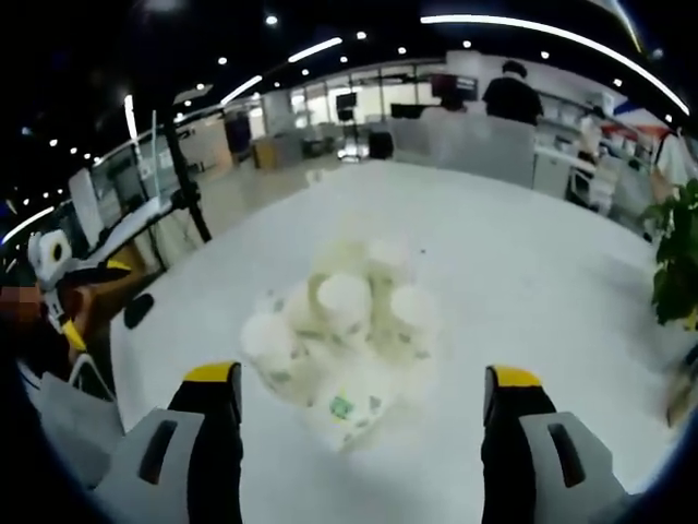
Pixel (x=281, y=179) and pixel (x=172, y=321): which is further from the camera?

pixel (x=281, y=179)

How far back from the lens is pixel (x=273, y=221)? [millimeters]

572

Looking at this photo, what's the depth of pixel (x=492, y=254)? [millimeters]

373

